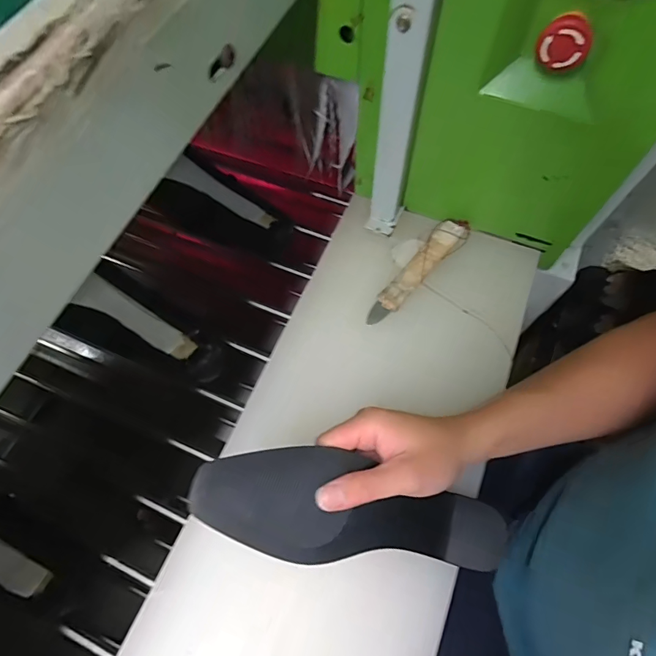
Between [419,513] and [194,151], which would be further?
[194,151]

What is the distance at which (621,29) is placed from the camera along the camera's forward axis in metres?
0.314

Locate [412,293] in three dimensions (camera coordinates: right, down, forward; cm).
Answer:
(9.3, -3.8, 47.3)

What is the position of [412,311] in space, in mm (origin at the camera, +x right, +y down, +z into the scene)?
(94, -19, 476)

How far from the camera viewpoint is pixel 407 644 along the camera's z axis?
1.221ft

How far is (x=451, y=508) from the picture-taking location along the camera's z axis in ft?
1.227

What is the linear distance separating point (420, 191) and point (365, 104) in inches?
4.51

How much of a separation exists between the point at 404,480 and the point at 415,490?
0.014 m

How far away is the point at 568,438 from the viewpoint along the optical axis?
39.4cm

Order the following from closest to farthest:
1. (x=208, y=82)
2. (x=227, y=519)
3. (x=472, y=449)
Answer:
(x=208, y=82) < (x=227, y=519) < (x=472, y=449)

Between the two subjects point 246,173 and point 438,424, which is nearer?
point 438,424

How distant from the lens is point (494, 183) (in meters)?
0.446

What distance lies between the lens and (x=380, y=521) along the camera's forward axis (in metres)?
0.344

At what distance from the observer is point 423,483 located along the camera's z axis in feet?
1.099

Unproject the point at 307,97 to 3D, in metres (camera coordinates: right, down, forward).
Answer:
(-0.023, -0.255, 0.471)

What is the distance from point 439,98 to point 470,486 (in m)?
0.347

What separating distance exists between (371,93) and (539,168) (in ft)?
0.583

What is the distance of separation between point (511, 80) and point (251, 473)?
396 millimetres

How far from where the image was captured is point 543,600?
35.9 centimetres

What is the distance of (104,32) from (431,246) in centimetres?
37.8

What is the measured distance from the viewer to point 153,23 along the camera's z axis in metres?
0.202

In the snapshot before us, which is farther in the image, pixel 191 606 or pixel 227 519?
pixel 191 606

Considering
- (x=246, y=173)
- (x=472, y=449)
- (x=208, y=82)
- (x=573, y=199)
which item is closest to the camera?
(x=208, y=82)
